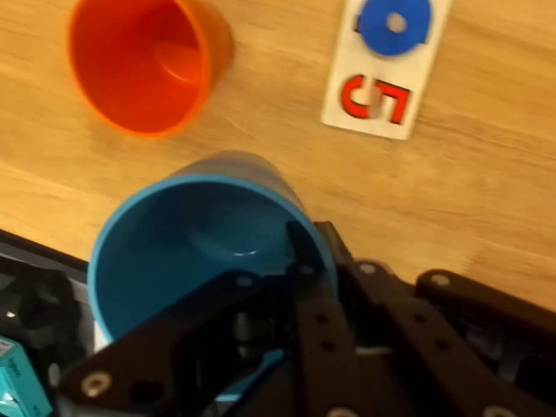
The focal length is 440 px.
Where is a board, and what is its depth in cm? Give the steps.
Location: (394, 14)
Opposite edges: (337, 43), (432, 64)
Span in the image = √((432 − 337)² + (64 − 43)²) = 97 px
True span ≈ 5.6 cm
Depth = focal length × true span ÷ span in the image = 440 × 5.6 ÷ 97 = 25.4 cm
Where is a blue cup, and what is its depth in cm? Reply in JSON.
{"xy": [200, 227], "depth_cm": 21.0}
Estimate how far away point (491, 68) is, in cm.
25.4
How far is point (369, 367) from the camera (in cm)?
9.0
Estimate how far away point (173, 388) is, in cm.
8.5
